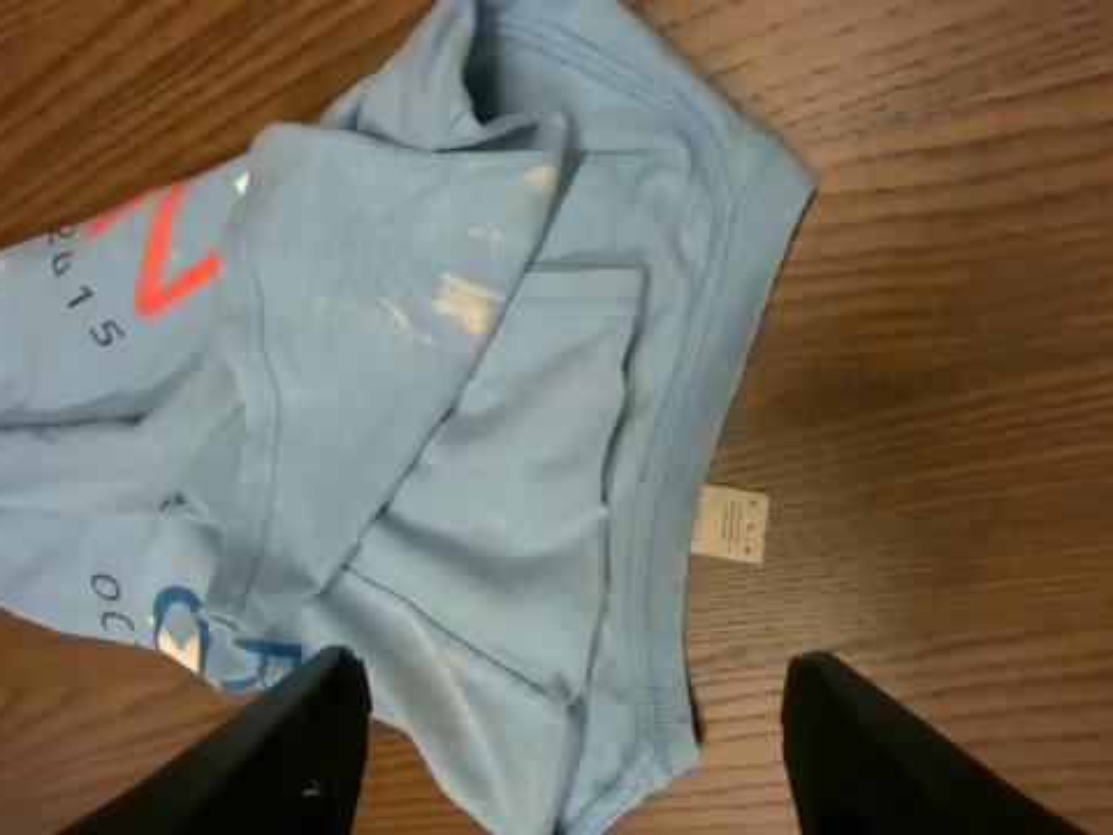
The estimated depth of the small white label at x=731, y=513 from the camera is 258 millimetres.
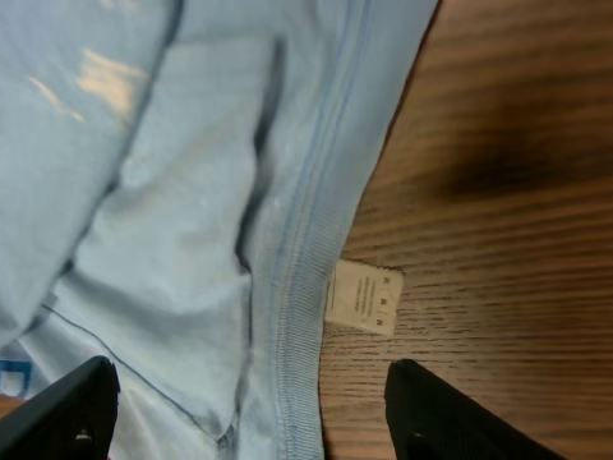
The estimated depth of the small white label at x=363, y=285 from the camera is 148 millimetres.
